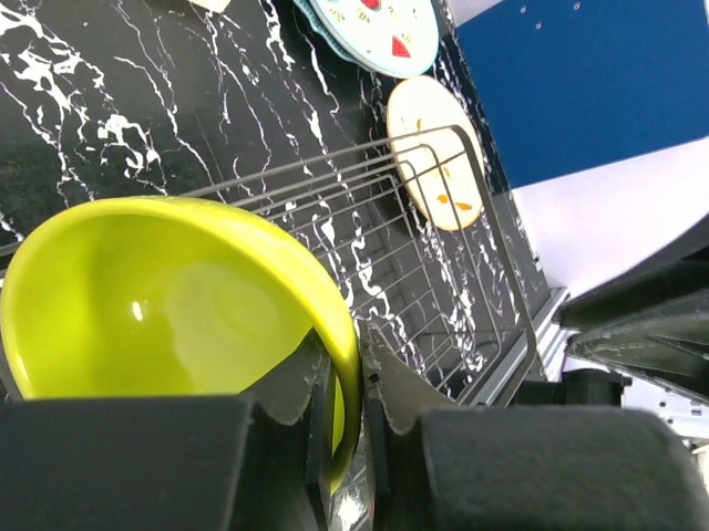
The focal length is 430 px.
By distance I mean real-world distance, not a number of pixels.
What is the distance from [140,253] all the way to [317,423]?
0.328 ft

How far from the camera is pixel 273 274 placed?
0.344 feet

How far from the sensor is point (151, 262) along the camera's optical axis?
150mm

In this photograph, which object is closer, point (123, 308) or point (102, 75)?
point (123, 308)

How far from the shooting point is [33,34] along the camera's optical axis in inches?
10.94

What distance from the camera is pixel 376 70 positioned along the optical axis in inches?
18.63

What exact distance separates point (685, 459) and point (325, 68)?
0.492 metres

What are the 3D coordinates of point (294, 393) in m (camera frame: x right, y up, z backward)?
(-0.012, -0.023, -0.080)

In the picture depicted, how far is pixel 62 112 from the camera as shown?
0.926 feet

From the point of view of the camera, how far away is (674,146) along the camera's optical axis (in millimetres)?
580

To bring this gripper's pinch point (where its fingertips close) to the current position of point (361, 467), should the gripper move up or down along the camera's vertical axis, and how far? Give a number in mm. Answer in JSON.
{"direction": "down", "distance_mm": 170}

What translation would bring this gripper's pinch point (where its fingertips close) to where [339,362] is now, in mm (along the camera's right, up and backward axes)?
(-2, -4, 39)

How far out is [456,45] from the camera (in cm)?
68.2

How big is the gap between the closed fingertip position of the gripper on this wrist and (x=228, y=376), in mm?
61

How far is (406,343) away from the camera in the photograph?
47.9 cm

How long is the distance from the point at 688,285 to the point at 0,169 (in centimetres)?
38.8

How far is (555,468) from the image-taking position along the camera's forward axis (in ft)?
0.102

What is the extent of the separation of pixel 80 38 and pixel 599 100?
0.632m

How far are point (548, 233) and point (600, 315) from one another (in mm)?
633

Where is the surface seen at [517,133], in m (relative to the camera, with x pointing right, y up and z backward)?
(0.262, 0.221, -0.697)

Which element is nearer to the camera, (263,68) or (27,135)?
(27,135)

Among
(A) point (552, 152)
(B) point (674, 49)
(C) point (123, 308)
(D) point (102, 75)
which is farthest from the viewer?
(A) point (552, 152)

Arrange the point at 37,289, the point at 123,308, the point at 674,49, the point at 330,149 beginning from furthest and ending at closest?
1. the point at 674,49
2. the point at 330,149
3. the point at 123,308
4. the point at 37,289

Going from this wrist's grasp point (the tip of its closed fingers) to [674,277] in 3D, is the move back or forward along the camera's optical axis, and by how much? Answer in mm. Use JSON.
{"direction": "forward", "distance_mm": 64}

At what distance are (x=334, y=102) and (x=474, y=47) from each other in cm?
35.9

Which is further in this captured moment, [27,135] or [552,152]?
[552,152]

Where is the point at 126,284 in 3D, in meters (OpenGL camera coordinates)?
(-0.081, -0.005, -0.151)
